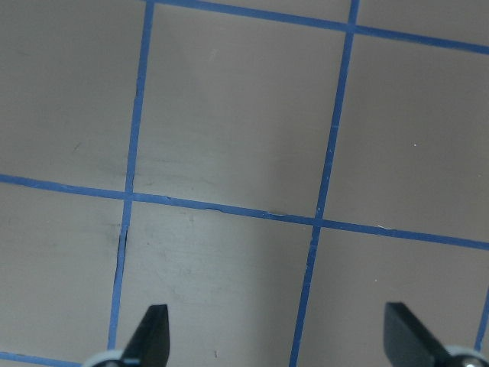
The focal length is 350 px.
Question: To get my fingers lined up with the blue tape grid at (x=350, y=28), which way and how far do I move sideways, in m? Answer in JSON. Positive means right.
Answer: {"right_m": 0.111}

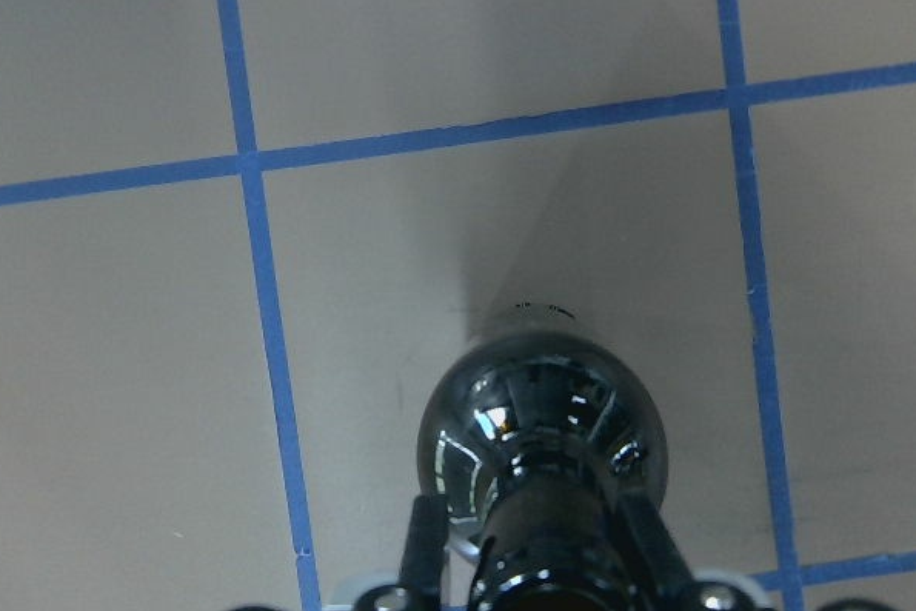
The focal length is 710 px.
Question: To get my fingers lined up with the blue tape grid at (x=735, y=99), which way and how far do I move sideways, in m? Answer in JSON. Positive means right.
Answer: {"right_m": 0.114}

